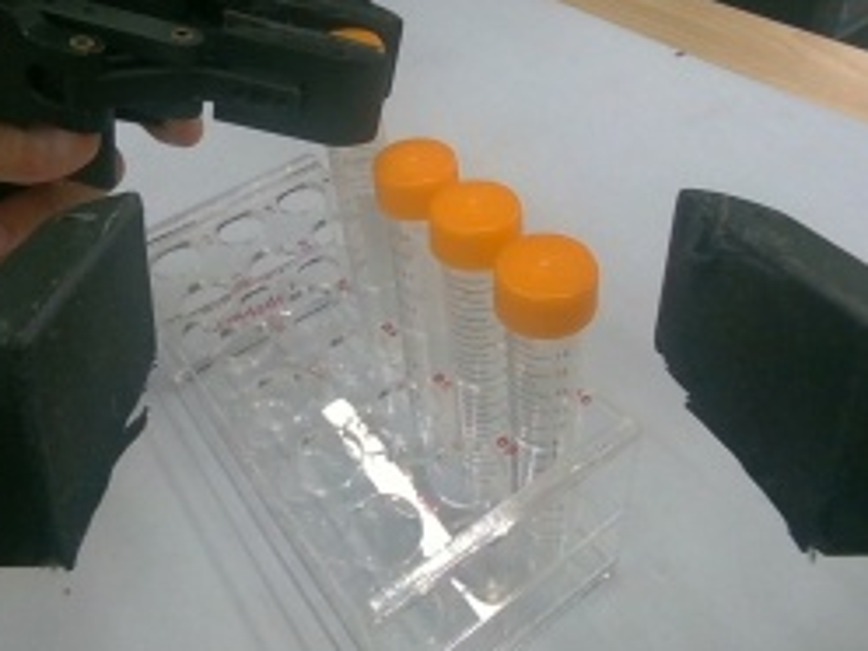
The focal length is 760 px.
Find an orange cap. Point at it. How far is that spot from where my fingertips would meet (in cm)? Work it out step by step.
Where the fingertips would meet: pixel (413, 292), depth ≈ 11.2 cm
Orange cap: pixel (547, 271), depth ≈ 15.1 cm
Forward = object depth - fingertip depth = 15.1 - 11.2 = 3.9 cm
Right of the fingertips ≈ 3.0 cm
Down from the fingertips ≈ -0.2 cm
Distance = sqrt(forward^2 + right^2 + down^2) = sqrt(3.9^2 + 3.0^2 + (-0.2)^2) = 4.9 cm
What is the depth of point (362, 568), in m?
0.230
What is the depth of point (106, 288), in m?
0.087
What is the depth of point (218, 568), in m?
0.242
